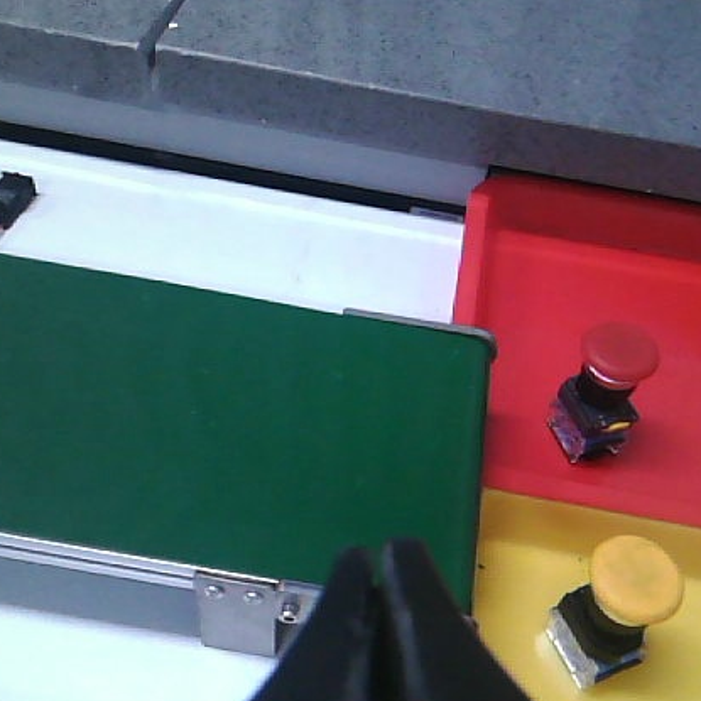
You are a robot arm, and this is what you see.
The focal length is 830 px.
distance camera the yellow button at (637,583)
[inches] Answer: Along the camera's viewing axis, the yellow button at (637,583) is 13.2 in out.
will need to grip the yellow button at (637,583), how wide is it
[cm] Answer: The yellow button at (637,583) measures 3.6 cm across.
